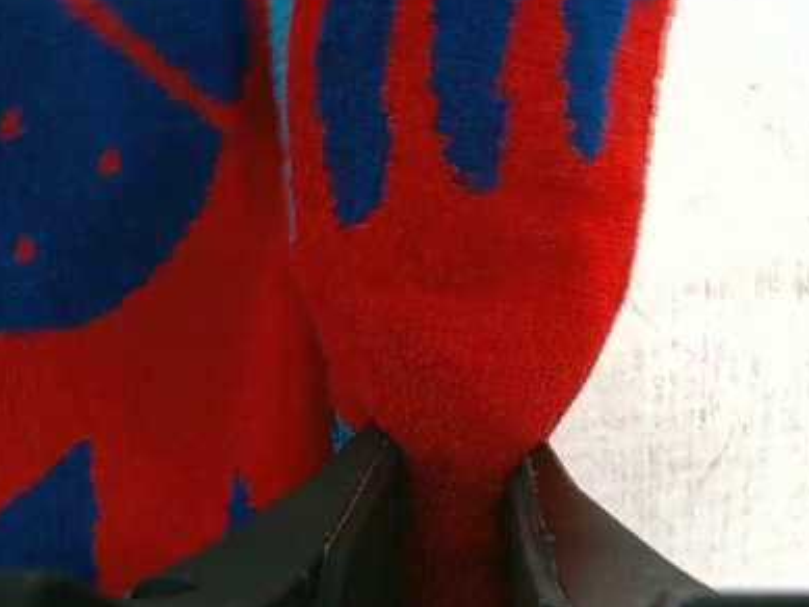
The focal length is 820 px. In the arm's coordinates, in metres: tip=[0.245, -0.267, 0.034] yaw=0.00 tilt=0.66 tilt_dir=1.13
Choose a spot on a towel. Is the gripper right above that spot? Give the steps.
Towel: pixel (468, 292)
Spot straight below the gripper: (457, 436)
Error right in the picture ≈ -0.004 m
Error up in the picture ≈ 0.033 m
Picture right, in the arm's axes = (cos(yaw), sin(yaw)) = (cos(0.00), sin(0.00)) = (1.000, 0.000)
Picture up, in the arm's axes = (-sin(yaw), cos(yaw)) = (0.000, 1.000)
Move = error right × picture right + error up × picture up = -0.004 × (1.000, 0.000) + 0.033 × (0.000, 1.000) = (-0.004, 0.033) m
New position = tip + move = (0.245, -0.267) + (-0.004, 0.033) = (0.241, -0.234) m
Length of the move = √((-0.004)² + 0.033²) = 0.033 m
Lined up (within 0.02 m)? 0.033 ≥ 0.02, so no
